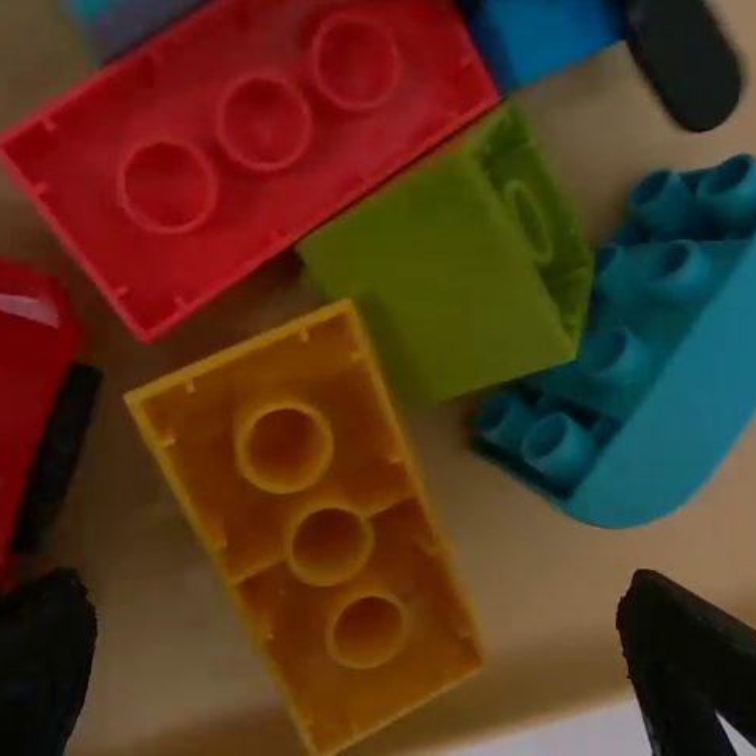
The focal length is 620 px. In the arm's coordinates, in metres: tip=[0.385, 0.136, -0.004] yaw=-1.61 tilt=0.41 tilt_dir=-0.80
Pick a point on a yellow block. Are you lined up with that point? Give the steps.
Yellow block: at (328, 544)
Where the gripper would land: (352, 607)
Gap right in the image ≈ -0.003 m
Gap up in the image ≈ 0.010 m
Image right, in the arm's axes = (cos(yaw), sin(yaw)) = (cos(-1.61), sin(-1.61)) = (-0.039, -0.999)
Image up, in the arm's axes = (-sin(yaw), cos(yaw)) = (0.999, -0.039)
Move = gap right × image right + gap up × image up = -0.003 × (-0.039, -0.999) + 0.010 × (0.999, -0.039) = (0.010, 0.003) m
Target = tip + move = (0.385, 0.136) + (0.010, 0.003) = (0.395, 0.139) m
Length of the move = √(0.010² + 0.003²) = 0.010 m
Lined up (within 0.02 m)? 0.010 < 0.02, so yes
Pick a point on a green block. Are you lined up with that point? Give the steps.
Green block: at (454, 268)
Where the gripper would land: (352, 607)
Gap right in the image ≈ 0.012 m
Gap up in the image ≈ 0.051 m
Image right, in the arm's axes = (cos(yaw), sin(yaw)) = (cos(-1.61), sin(-1.61)) = (-0.039, -0.999)
Image up, in the arm's axes = (-sin(yaw), cos(yaw)) = (0.999, -0.039)
Move = gap right × image right + gap up × image up = 0.012 × (-0.039, -0.999) + 0.051 × (0.999, -0.039) = (0.050, -0.014) m
Target = tip + move = (0.385, 0.136) + (0.050, -0.014) = (0.435, 0.122) m
Length of the move = √(0.050² + (-0.014)²) = 0.052 m
Lined up (within 0.02 m)? 0.052 ≥ 0.02, so no
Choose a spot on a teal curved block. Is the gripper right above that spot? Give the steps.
Teal curved block: at (667, 331)
Where the gripper would land: (352, 607)
Gap right in the image ≈ 0.045 m
Gap up in the image ≈ 0.042 m
Image right, in the arm's axes = (cos(yaw), sin(yaw)) = (cos(-1.61), sin(-1.61)) = (-0.039, -0.999)
Image up, in the arm's axes = (-sin(yaw), cos(yaw)) = (0.999, -0.039)
Move = gap right × image right + gap up × image up = 0.045 × (-0.039, -0.999) + 0.042 × (0.999, -0.039) = (0.040, -0.047) m
Target = tip + move = (0.385, 0.136) + (0.040, -0.047) = (0.425, 0.089) m
Length of the move = √(0.040² + (-0.047)²) = 0.062 m
Lined up (within 0.02 m)? 0.062 ≥ 0.02, so no
